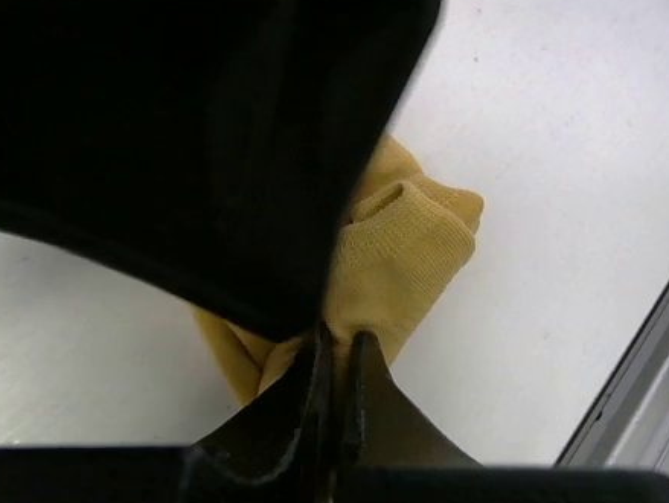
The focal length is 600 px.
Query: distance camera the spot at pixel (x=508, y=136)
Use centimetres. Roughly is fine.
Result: 20
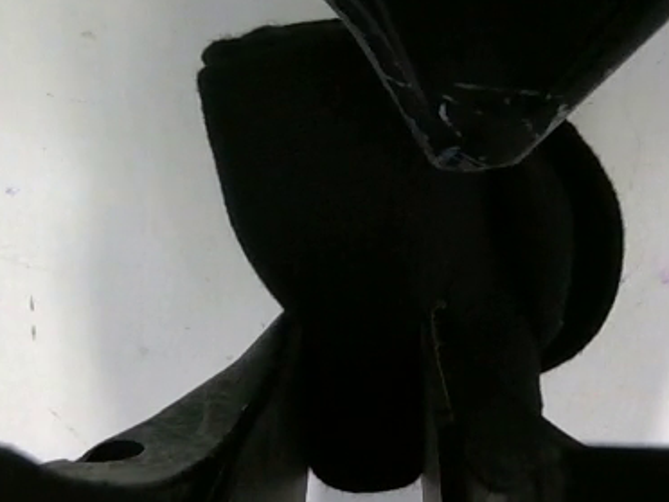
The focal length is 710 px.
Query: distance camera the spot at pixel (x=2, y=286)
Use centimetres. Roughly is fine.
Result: 18
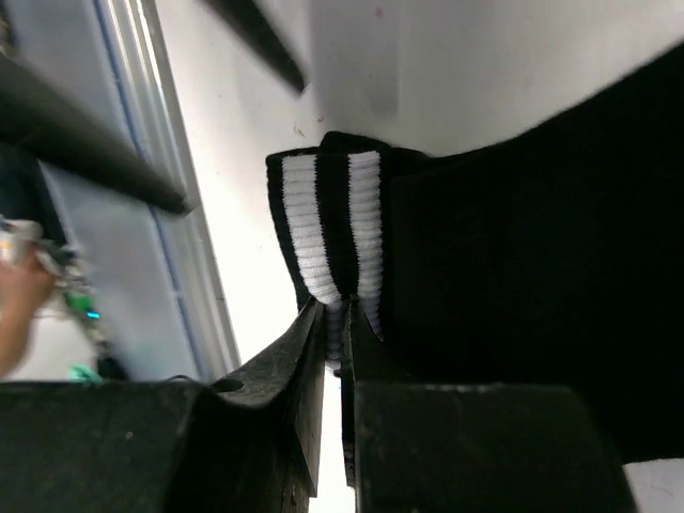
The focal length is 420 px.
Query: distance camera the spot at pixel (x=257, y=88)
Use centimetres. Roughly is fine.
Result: 18
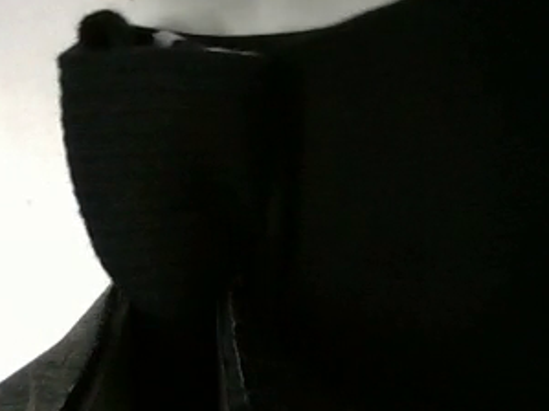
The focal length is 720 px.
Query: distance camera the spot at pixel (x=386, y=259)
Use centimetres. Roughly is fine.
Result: 13
